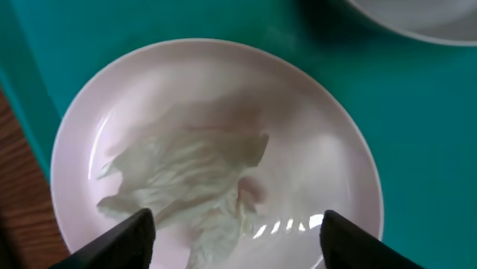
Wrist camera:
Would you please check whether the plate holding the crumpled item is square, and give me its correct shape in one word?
Round

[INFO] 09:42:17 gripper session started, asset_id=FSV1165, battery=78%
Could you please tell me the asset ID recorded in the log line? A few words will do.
Asset ID FSV1165

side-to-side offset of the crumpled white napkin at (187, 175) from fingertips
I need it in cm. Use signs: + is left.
3.0

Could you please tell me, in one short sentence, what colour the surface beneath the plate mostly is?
The surface is mostly teal.

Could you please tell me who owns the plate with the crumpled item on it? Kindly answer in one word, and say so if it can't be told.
Unknowable

